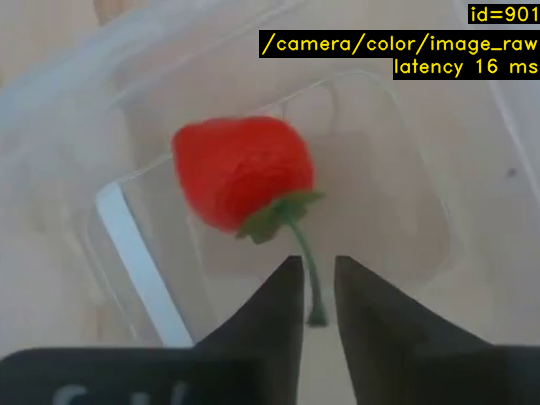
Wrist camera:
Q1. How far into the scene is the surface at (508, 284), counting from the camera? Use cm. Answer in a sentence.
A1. The estimated depth of the surface at (508, 284) from the camera is 12.3 cm.

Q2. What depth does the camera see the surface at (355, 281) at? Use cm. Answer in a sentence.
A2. The depth of the surface at (355, 281) is 8.5 cm.

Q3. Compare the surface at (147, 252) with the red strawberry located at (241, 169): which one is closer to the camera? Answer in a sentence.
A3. Of the surface at (147, 252) and the red strawberry located at (241, 169), the one in front from the camera's view is the red strawberry located at (241, 169).

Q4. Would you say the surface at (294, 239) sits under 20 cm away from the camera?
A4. yes

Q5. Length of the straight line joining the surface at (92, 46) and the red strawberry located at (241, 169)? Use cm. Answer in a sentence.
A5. As the crow flies, the surface at (92, 46) to the red strawberry located at (241, 169) is 8.3 cm.

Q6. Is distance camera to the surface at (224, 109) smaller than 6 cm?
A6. no

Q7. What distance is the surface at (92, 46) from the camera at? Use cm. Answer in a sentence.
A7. The distance from the camera to the surface at (92, 46) comes out to 13.8 cm.

